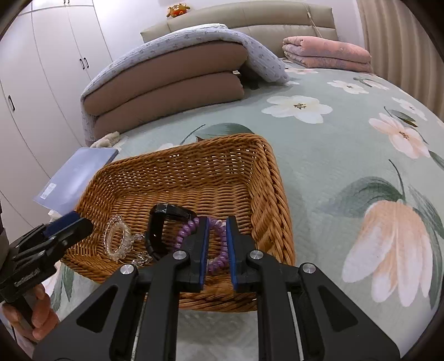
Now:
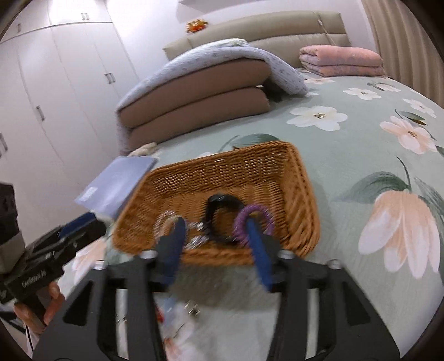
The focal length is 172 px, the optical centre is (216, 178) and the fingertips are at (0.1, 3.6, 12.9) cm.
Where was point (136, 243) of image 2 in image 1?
[83, 254]
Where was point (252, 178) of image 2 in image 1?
[212, 179]
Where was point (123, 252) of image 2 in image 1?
[68, 267]
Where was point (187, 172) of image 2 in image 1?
[138, 169]
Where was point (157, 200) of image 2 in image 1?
[108, 200]
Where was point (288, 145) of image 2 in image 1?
[258, 139]
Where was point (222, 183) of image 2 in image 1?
[177, 184]
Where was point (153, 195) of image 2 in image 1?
[104, 195]
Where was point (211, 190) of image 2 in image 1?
[166, 191]
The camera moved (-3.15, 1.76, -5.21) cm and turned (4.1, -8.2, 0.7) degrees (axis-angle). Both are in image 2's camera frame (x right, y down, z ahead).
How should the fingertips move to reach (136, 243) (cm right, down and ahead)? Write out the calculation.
In image 1: (83, 254)
Lens distortion: too large to triangulate
Estimated depth ~ 25.3 cm
Right of the camera ~ -13.5 cm
Down from the camera ~ 11.0 cm
Offset = (right, down, depth) - fingertips = (-13.5, 11.0, 25.3) - (0.1, 3.6, 12.9) = (-13.6, 7.4, 12.4) cm
Between the fingers? no
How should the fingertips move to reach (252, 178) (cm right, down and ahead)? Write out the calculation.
In image 1: (212, 179)
Lens distortion: small
Corrected for the turn = (212, 179) rotated by (-4.1, 8.2, -0.7) degrees = (237, 191)
Parallax in x = 237 - 252 = -15 px
Pixels from centre = 237 - 216 = 21 px
Depth = (focal length * move right - pixels from centre * move ahead) / parallax = (172 * (-3.15) - 21 * (-5.21)) / (-15) = (-541.8 - (-109.41)) / (-15) = -432.39 / (-15) = 28.8 cm
Right of the camera = (x - centre x) * depth / focal length = (252 - 216) * 28.8 / 172 = 6.0 cm
Down from the camera = (y - centre y) * depth / focal length = (178 - 178) * 28.8 / 172 = 0.0 cm
Offset = (right, down, depth) - fingertips = (6.0, 0.0, 28.8) - (0.1, 3.6, 12.9) = (5.9, -3.6, 15.9) cm
Between the fingers? no
